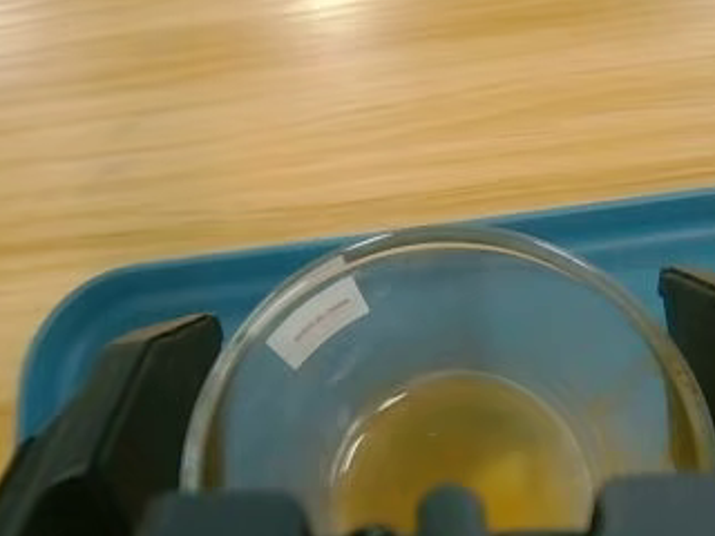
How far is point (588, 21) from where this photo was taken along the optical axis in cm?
21.5

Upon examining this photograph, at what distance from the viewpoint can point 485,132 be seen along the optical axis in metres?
0.21

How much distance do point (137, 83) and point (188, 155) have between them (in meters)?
0.04

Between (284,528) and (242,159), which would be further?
(242,159)

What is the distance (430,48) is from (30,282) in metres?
0.15

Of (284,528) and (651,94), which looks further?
(651,94)

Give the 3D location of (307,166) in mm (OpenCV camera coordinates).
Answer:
(-15, -32, 219)

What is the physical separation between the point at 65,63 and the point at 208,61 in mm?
52

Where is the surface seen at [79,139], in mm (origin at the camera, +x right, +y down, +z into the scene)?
(-92, -42, 242)

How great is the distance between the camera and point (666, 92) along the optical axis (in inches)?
7.89

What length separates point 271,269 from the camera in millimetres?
201

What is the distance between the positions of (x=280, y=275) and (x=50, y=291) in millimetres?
77

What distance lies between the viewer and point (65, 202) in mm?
235

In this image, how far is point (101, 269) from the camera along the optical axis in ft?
0.73

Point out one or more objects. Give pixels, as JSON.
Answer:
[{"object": "glass cup", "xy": [447, 351]}, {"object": "coffee", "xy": [461, 443]}]

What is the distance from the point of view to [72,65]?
253 mm

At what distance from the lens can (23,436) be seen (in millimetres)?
199

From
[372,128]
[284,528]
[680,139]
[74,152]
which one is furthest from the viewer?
[74,152]
